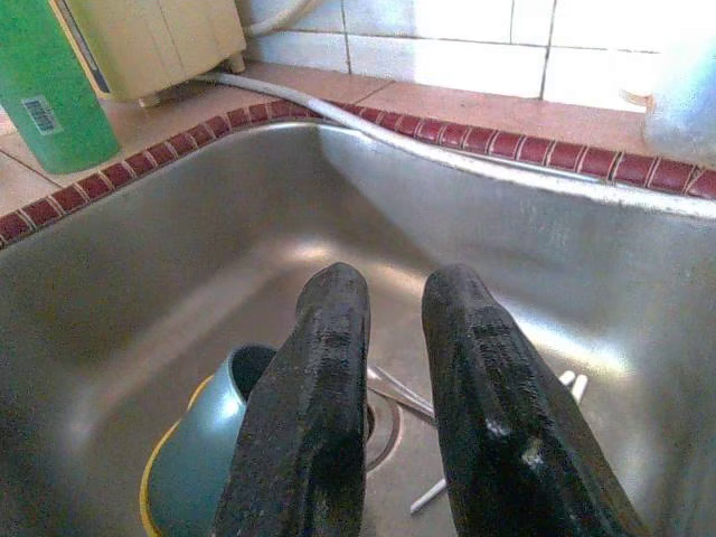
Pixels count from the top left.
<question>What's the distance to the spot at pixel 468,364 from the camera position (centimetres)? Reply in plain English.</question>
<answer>Around 6.8 cm.</answer>
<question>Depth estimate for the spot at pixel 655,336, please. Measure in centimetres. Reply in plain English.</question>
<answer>It's 26.6 cm away.</answer>
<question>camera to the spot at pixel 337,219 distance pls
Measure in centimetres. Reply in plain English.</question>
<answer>The spot at pixel 337,219 sits about 41.8 cm away.</answer>
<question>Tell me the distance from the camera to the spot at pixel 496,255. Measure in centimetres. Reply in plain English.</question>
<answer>Maybe 33.2 cm.</answer>
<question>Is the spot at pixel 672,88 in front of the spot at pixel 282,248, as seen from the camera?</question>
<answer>Yes</answer>
